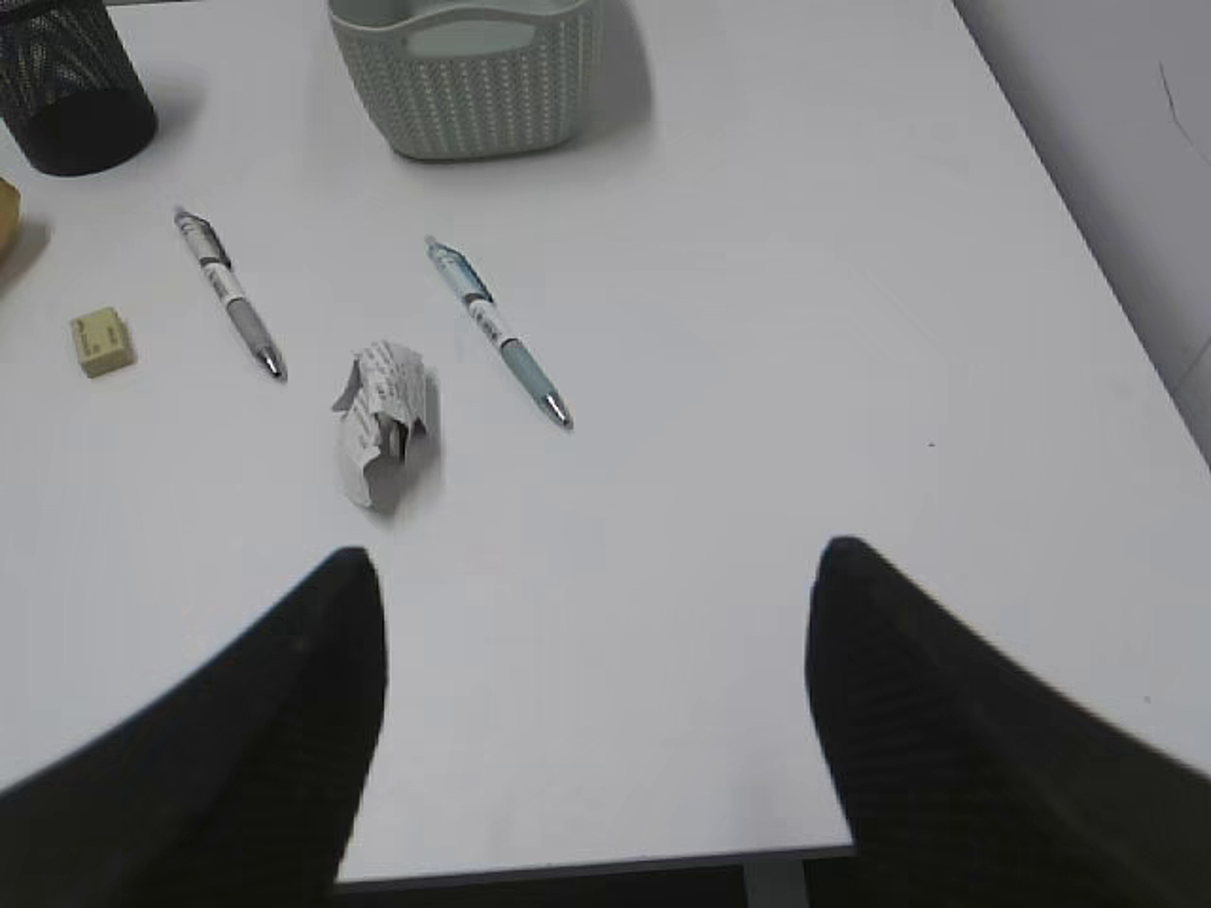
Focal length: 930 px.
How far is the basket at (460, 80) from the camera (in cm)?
49.4
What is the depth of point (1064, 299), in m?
0.46
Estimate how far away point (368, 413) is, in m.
0.38
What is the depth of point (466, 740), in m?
0.34
